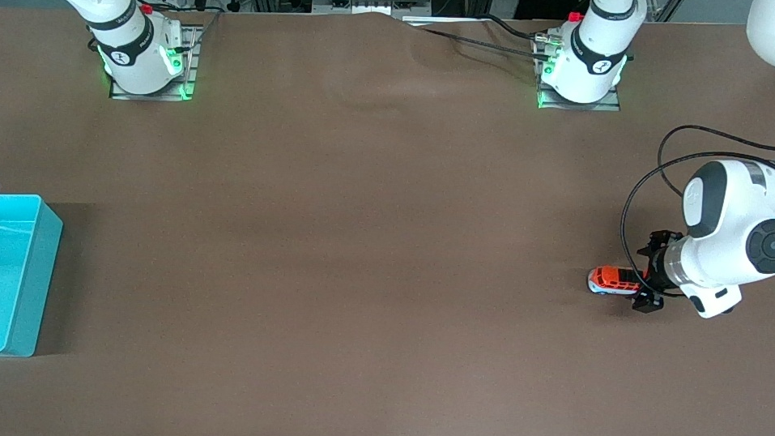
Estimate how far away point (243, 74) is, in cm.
127.1
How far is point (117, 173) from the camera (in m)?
1.19
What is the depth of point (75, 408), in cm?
102.4
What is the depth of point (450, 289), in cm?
110.0
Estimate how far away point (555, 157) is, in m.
1.20
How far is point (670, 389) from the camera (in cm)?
103.7
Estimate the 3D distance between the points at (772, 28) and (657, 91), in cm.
69.1
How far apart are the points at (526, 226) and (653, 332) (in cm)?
33.1
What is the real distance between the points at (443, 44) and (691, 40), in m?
0.62
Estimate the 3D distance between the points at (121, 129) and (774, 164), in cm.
123.9
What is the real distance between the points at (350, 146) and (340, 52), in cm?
25.8
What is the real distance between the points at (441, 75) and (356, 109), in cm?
22.0
